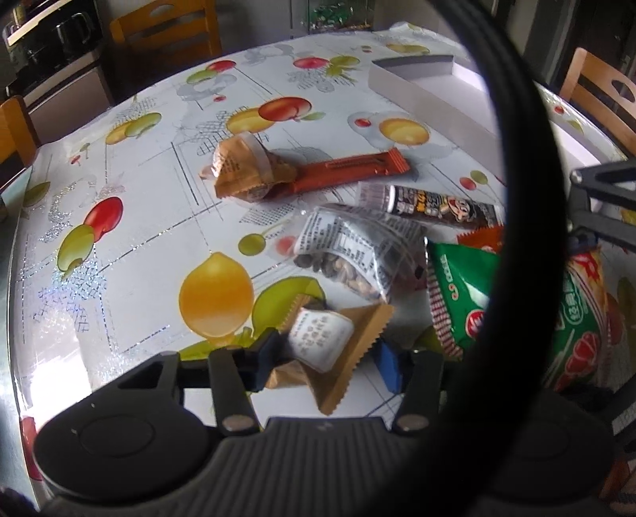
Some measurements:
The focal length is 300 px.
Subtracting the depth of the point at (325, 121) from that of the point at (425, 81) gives 0.070 metres.
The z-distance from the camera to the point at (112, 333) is 0.168 metres.
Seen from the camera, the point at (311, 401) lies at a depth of 0.153 metres.
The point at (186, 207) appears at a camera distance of 0.228 metres.
